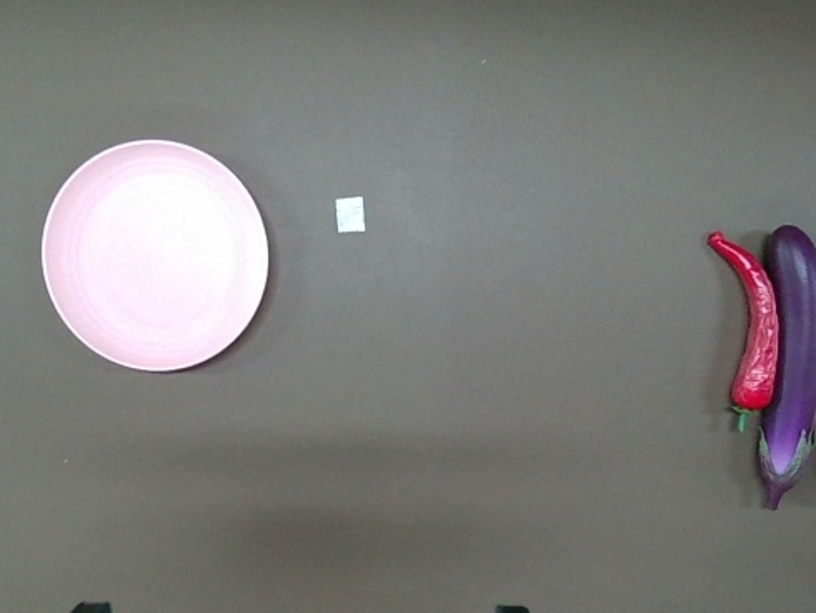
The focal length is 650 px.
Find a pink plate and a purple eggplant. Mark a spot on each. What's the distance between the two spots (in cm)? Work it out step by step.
Pink plate: at (154, 242), depth ~ 57.4 cm
Purple eggplant: at (795, 264), depth ~ 54.1 cm
Gap across the image ~ 55.2 cm
Depth gap = 57.4 - 54.1 = 3.3 cm
Total distance = sqrt(gap across the image**2 + depth gap**2) = sqrt(55.2**2 + 3.3**2) = 55.3 cm
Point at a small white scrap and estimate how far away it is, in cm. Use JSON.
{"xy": [350, 209], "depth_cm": 57.2}
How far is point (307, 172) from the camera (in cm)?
57.0
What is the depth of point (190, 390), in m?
0.591
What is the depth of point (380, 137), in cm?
56.5
